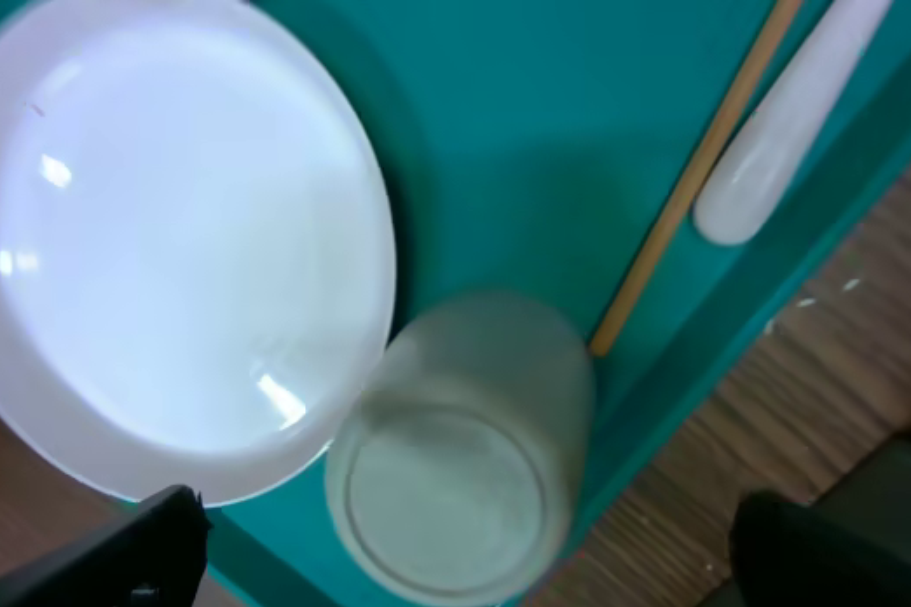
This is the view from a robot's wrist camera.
Prompt: After a pan to centre the plate located at (159, 245) that goes twice as far as needed, on which side of centre does the plate located at (159, 245) end up, right or left?
Response: right

Prompt: After a top-bottom mirror of this image, would the part of the plate located at (159, 245) sit in the right or left half?
Response: left

